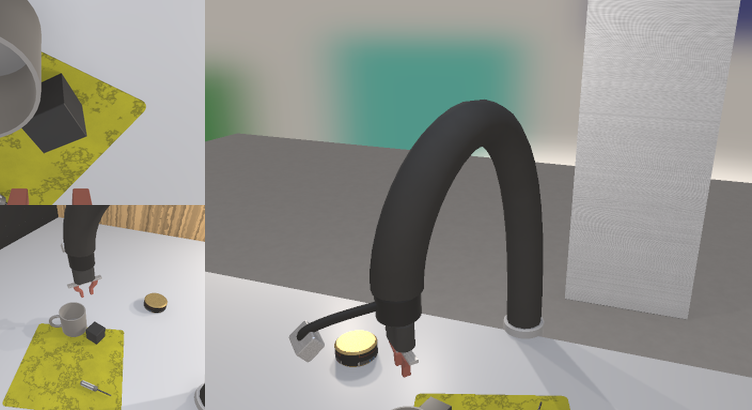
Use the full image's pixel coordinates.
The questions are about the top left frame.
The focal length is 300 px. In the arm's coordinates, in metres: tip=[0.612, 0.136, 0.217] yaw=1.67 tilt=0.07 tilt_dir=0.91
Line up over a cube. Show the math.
Cube: at (56, 116)
Where the gripper would land: (46, 50)
Error right in the image ~ 0.006 m
Error up in the image ~ -0.036 m
Image right, in the arm's axes = (cos(yaw), sin(yaw)) = (cos(1.67), sin(1.67)) = (-0.099, 0.995)
Image up, in the arm's axes = (-sin(yaw), cos(yaw)) = (-0.995, -0.099)
Move = error right * image right + error up * image up = 0.006 * (-0.099, 0.995) + (-0.036) * (-0.995, -0.099) = (0.035, 0.010) m
Target = tip + move = (0.612, 0.136) + (0.035, 0.010) = (0.647, 0.146) m
Length of the move = sqrt(0.035**2 + 0.010**2) = 0.036 m
Lined up already (within 0.02 m)? 0.036 >= 0.02, so no
